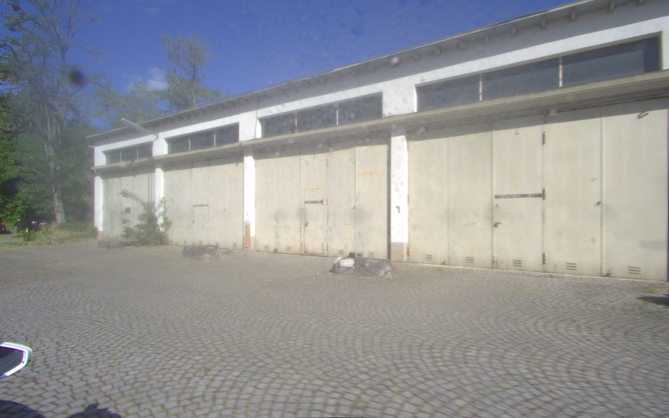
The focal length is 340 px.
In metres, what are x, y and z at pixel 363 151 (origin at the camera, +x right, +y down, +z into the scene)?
(0.87, -1.85, 10.35)

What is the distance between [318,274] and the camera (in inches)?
319

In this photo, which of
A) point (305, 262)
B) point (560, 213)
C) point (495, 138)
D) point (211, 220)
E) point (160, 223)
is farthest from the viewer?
point (160, 223)

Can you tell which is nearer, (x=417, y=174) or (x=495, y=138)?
(x=495, y=138)

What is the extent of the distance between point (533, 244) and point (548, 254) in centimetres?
37

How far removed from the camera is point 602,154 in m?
7.29

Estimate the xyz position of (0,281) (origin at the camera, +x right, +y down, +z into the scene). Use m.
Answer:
(-7.65, 1.46, 7.84)

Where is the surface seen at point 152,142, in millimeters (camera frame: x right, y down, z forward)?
(-8967, -3454, 16775)

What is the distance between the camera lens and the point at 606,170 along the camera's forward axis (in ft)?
23.9

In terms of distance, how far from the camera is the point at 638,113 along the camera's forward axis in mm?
6976

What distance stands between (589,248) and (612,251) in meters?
0.40

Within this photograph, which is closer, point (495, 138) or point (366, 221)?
point (495, 138)

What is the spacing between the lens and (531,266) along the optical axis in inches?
314

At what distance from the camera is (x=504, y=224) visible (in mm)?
8331

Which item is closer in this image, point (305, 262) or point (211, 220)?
point (305, 262)

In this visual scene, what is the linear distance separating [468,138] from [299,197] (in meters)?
5.68

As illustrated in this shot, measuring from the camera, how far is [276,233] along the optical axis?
1232 cm

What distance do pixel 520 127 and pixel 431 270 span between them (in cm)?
392

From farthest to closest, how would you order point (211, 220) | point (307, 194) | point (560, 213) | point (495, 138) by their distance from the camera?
point (211, 220)
point (307, 194)
point (495, 138)
point (560, 213)

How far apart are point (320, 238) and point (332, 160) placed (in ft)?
8.11

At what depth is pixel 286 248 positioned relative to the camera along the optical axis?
12054mm

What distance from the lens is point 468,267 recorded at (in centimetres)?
872

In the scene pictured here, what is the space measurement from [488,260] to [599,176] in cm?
288
